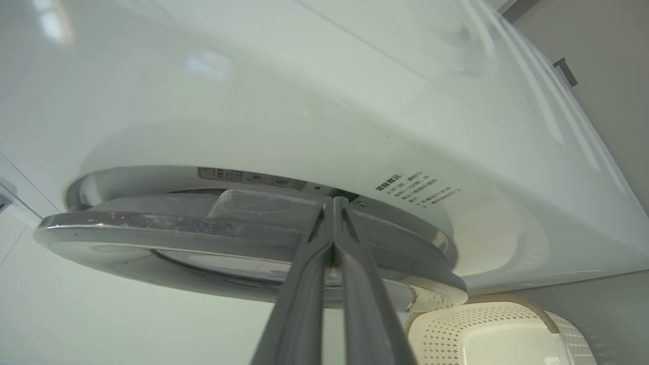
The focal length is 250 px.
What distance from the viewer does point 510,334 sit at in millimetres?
442

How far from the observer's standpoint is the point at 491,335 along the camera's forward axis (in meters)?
0.47

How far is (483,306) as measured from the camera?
15.95 inches

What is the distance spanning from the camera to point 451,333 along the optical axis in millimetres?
513

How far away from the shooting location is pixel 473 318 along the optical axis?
0.47m

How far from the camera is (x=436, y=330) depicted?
0.51 metres

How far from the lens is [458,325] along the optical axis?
1.641 ft
